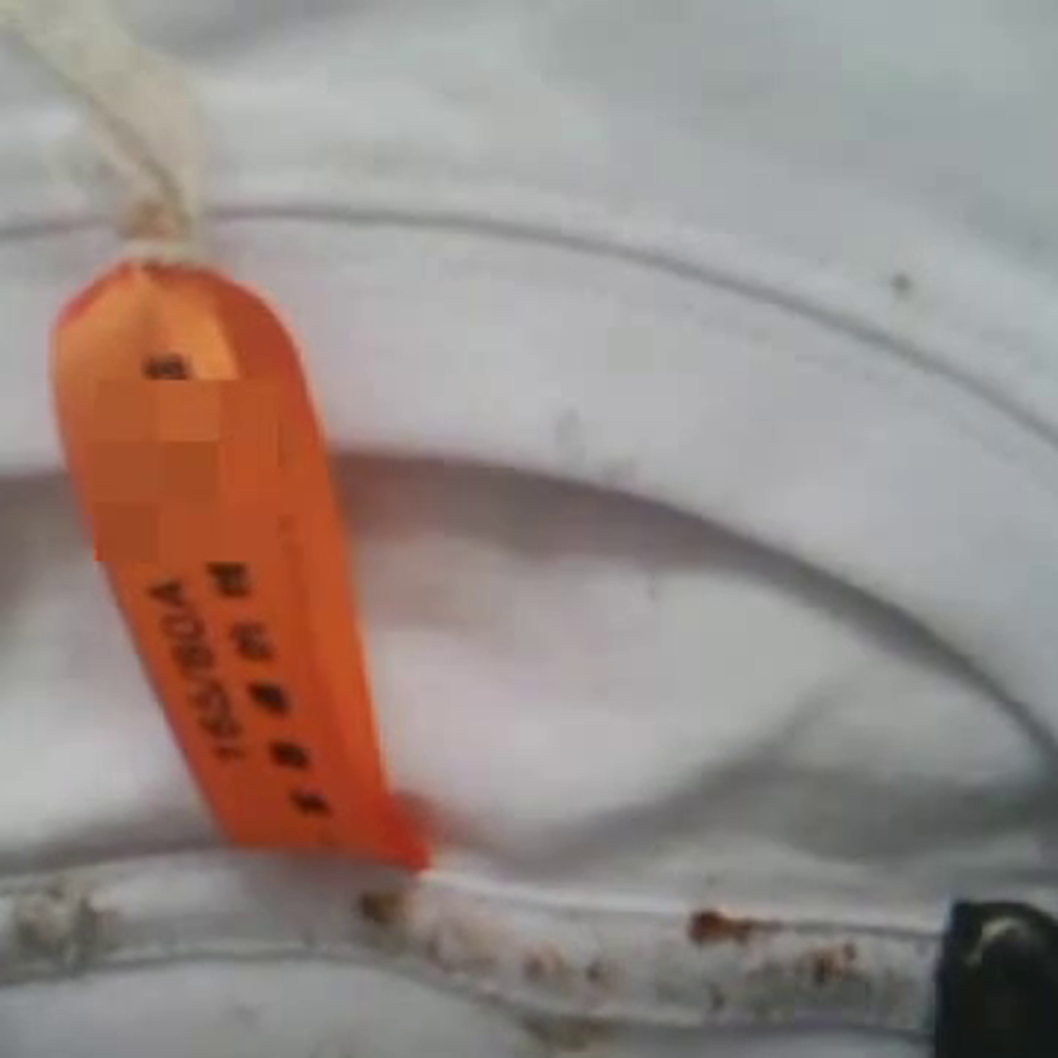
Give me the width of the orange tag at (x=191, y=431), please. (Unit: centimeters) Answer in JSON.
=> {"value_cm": 1.6}
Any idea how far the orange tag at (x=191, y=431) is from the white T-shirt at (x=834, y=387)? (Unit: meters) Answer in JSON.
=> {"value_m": 0.049}
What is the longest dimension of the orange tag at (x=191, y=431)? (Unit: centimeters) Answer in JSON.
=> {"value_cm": 4.5}
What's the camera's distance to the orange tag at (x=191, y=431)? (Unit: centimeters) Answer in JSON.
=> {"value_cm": 9.6}
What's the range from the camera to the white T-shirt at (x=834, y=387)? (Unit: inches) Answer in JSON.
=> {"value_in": 4.3}
